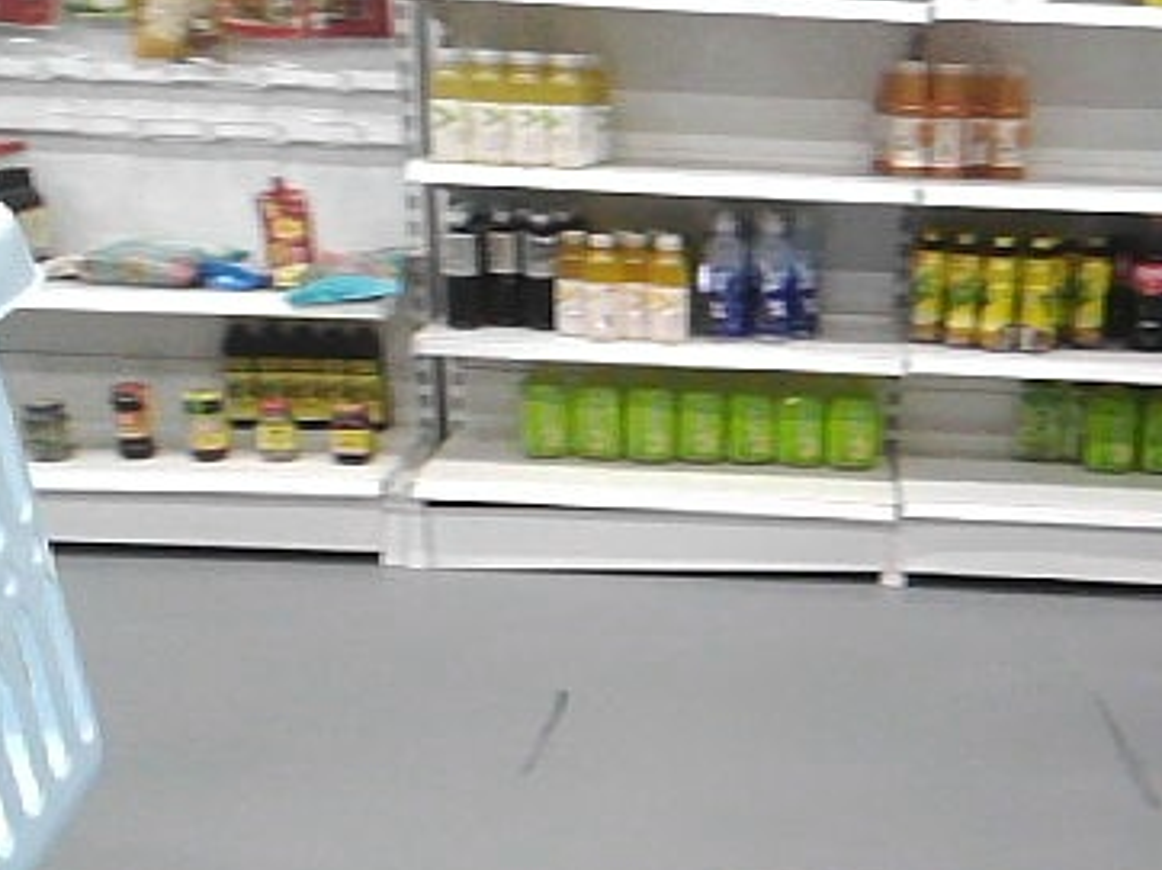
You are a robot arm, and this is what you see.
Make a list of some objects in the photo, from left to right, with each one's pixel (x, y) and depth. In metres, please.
1. green can: [544, 402], 3.020 m
2. green can: [595, 409], 3.024 m
3. green can: [650, 412], 3.029 m
4. green can: [701, 412], 3.033 m
5. green can: [752, 415], 3.035 m
6. green can: [800, 415], 3.035 m
7. green can: [855, 422], 3.041 m
8. green can: [1112, 415], 3.076 m

